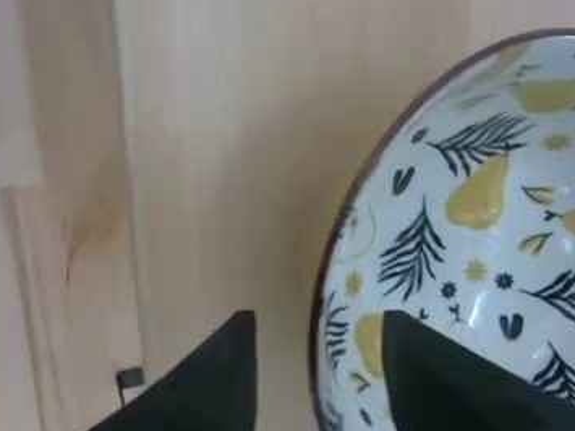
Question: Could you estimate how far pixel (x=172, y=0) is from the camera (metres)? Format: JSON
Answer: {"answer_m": 0.133}

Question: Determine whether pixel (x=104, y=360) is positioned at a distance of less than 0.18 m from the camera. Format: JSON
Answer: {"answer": false}

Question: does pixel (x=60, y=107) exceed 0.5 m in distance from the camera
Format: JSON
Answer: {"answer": false}

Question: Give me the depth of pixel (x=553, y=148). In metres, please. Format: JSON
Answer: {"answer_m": 0.149}

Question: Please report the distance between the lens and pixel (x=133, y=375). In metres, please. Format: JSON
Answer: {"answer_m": 0.298}

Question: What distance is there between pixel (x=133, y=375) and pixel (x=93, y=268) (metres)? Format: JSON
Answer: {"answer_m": 0.069}

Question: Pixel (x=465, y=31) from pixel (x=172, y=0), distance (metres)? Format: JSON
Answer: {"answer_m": 0.093}

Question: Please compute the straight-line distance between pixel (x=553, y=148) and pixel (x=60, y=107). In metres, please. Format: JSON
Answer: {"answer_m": 0.223}

